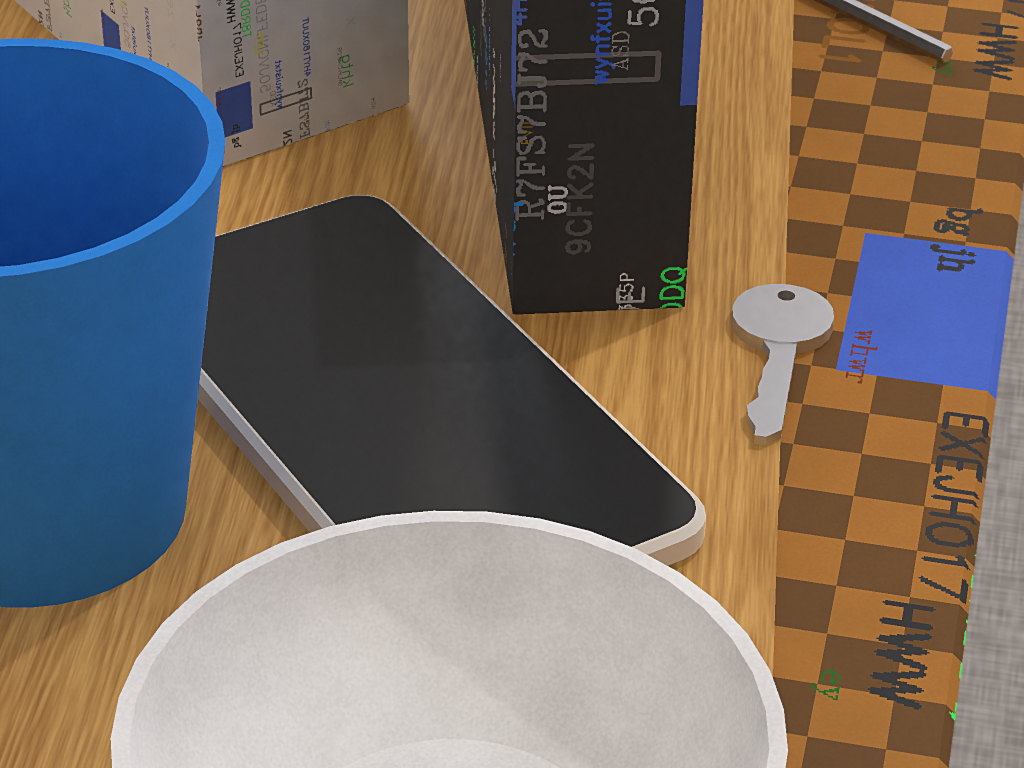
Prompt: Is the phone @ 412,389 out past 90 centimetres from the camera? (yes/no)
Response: No

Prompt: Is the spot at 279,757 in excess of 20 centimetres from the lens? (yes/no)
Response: Yes

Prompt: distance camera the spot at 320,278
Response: Approximately 57.8 centimetres

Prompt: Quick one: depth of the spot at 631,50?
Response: Approximately 54.4 centimetres

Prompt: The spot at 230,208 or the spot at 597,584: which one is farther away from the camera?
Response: The spot at 230,208

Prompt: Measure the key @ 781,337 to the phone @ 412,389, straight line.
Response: Approximately 8.4 centimetres

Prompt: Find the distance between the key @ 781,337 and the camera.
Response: Approximately 57.0 centimetres

